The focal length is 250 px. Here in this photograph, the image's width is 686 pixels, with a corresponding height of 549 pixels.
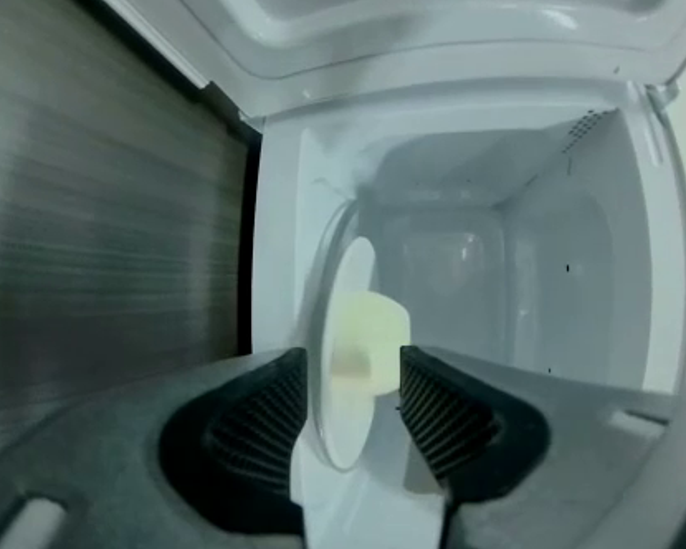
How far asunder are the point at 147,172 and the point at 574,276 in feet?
0.968

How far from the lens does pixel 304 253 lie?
140 millimetres

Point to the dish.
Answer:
(343, 306)

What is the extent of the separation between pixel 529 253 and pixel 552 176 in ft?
0.356

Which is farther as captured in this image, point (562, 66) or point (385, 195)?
point (385, 195)

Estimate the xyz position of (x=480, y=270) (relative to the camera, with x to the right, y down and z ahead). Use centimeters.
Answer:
(19.4, -0.1, 32.7)

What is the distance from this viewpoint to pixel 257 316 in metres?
0.138

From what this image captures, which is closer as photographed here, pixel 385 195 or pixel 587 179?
pixel 587 179

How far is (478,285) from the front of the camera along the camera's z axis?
0.328 metres

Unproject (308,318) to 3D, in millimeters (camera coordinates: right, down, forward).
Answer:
(-19, 25, 141)

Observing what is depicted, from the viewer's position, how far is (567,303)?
0.582 ft

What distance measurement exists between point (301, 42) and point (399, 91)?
1.99 inches

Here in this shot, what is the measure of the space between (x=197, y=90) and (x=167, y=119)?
0.023 meters

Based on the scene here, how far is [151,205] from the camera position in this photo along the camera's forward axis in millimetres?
95

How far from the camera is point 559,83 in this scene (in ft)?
0.227

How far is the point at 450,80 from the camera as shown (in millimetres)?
85

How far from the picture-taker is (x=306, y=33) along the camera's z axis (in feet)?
0.235

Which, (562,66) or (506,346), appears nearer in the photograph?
(562,66)
